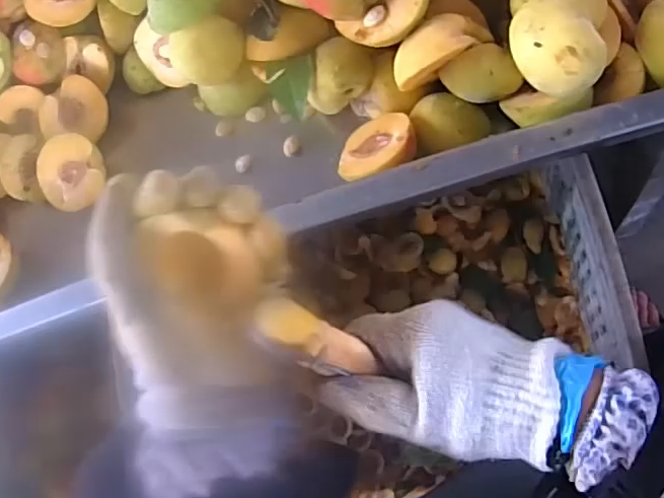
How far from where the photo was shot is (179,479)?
0.909ft

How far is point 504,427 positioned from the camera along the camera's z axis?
0.270 meters

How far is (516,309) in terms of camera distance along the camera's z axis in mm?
630

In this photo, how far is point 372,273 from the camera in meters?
0.652

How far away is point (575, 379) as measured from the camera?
0.269 metres

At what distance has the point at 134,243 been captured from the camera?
29.1 centimetres

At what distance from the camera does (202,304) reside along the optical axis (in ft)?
0.972

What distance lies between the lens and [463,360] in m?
0.284

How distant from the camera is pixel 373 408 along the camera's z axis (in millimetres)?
291
